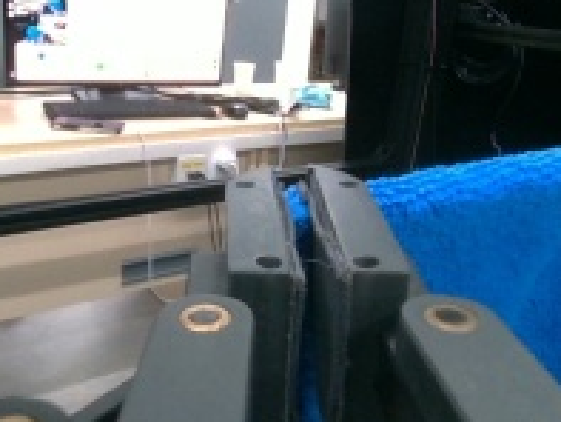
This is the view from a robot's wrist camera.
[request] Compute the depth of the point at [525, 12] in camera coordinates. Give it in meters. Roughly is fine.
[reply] ~1.32 m
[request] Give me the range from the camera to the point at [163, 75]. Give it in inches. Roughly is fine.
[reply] ~68 in
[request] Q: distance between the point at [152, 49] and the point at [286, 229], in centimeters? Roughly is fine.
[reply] ~168 cm
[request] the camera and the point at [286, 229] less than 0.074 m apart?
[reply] nope
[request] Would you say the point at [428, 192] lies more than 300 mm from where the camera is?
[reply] nope
